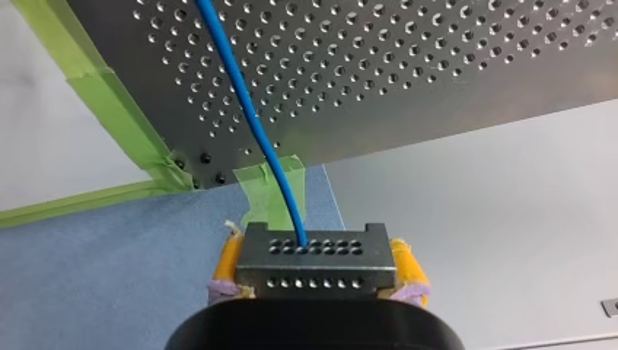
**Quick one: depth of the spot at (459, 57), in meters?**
I'd estimate 0.349 meters.

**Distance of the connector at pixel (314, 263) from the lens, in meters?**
Around 0.111 meters.

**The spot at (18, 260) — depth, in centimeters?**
Roughly 58.0 centimeters from the viewpoint.

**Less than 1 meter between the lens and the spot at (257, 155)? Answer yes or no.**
Yes

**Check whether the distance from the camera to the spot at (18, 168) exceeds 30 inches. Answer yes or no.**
No

